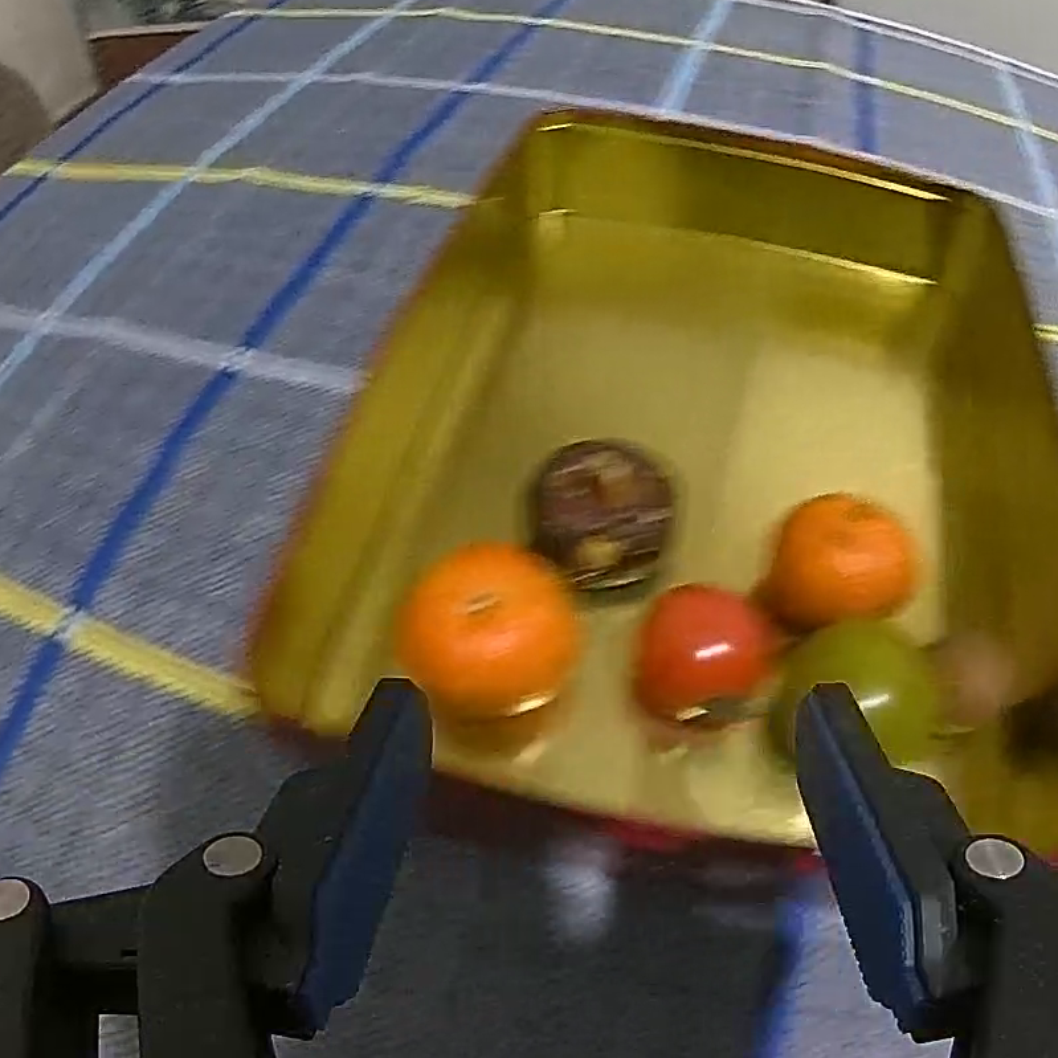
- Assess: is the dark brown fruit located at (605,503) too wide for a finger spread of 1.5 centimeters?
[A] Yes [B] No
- A
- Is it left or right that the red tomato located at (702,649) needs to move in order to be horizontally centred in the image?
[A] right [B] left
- B
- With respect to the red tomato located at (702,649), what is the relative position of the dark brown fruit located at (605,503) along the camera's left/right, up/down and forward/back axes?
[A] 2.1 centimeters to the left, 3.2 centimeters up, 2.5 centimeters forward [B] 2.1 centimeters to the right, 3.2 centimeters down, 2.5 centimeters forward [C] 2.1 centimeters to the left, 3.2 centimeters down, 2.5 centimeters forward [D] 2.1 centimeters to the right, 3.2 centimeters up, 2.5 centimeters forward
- A
